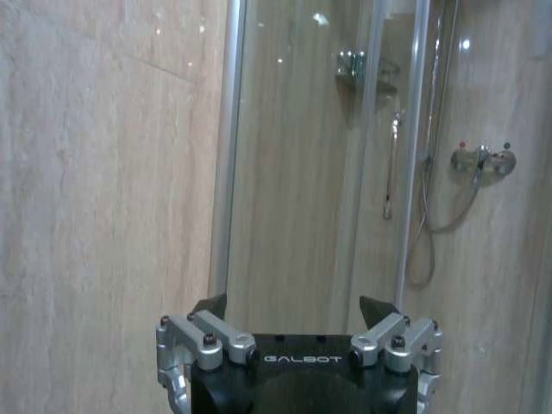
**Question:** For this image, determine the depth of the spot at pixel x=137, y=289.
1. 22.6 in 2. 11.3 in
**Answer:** 1.

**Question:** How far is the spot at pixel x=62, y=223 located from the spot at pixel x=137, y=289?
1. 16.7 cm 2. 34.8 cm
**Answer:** 1.

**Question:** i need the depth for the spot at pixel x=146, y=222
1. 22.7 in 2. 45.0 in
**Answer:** 1.

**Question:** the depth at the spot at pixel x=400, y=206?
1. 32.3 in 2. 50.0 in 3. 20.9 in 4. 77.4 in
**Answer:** 3.

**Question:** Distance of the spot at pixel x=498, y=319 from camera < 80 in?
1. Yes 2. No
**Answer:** 1.

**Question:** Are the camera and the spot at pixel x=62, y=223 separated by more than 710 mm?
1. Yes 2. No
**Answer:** 2.

